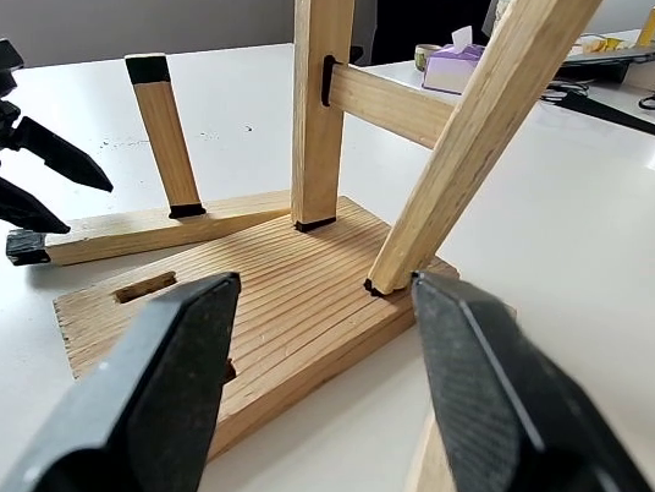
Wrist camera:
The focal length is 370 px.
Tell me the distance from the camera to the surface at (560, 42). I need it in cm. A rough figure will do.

14

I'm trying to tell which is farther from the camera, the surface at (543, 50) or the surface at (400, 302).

surface at (400, 302)

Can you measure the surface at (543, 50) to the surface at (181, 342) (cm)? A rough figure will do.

16

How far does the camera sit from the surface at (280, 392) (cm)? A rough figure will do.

18

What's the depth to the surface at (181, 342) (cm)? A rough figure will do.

7

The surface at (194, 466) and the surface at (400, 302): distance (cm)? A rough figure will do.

16

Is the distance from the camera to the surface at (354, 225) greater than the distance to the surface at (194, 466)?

Yes

